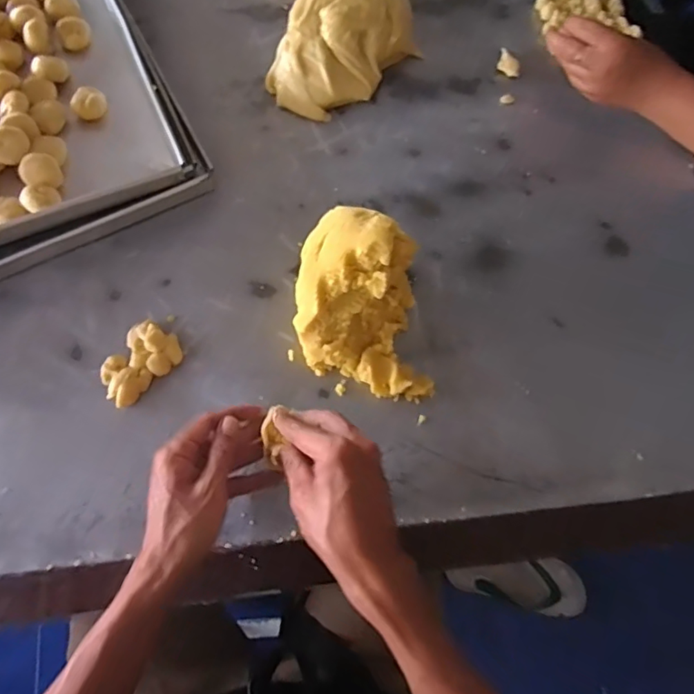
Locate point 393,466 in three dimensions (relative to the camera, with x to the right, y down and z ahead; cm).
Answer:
(4.1, 10.7, 51.0)

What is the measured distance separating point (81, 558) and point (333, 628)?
10.57 inches

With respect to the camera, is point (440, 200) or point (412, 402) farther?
point (440, 200)

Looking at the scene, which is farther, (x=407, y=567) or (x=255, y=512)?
(x=255, y=512)

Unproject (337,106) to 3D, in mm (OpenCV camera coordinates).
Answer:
(-12, -290, 638)

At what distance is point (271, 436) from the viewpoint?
439 millimetres

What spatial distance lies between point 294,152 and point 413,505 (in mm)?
408

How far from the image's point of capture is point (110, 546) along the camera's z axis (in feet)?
1.56

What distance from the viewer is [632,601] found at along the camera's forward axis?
3.661 feet

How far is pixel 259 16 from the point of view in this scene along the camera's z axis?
2.284 ft

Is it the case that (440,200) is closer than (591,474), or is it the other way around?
(591,474)

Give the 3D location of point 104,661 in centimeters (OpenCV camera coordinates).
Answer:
(-16.0, 20.6, 36.0)

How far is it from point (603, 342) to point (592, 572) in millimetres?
748

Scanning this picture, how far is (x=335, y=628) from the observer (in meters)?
0.59

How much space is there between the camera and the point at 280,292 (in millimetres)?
561

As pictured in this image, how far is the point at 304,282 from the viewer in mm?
499

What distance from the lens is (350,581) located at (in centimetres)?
36.3

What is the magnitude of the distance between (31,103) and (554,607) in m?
1.20

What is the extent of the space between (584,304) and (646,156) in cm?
21.1

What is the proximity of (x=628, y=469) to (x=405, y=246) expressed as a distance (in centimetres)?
28.0

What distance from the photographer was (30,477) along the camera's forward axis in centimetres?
48.8

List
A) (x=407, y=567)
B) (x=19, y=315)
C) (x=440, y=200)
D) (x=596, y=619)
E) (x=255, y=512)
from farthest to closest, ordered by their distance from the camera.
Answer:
(x=596, y=619) → (x=440, y=200) → (x=19, y=315) → (x=255, y=512) → (x=407, y=567)

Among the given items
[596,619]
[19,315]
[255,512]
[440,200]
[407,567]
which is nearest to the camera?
[407,567]
